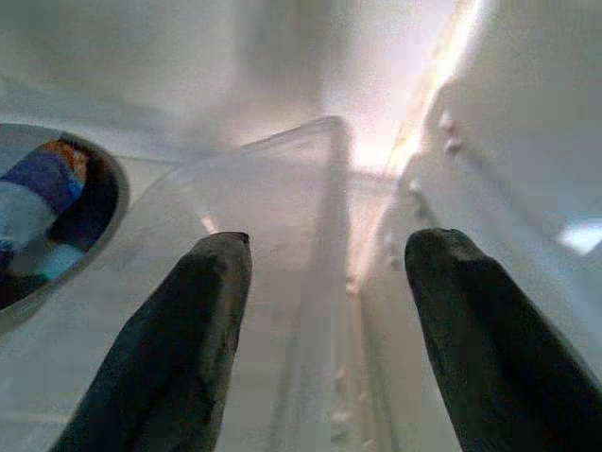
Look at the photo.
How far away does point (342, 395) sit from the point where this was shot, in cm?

The depth is 29.5 centimetres.

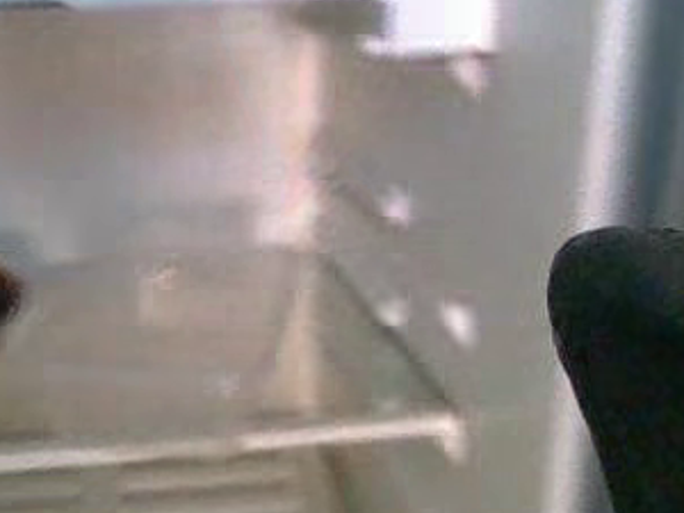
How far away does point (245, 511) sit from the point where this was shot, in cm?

The depth is 57.5 centimetres.

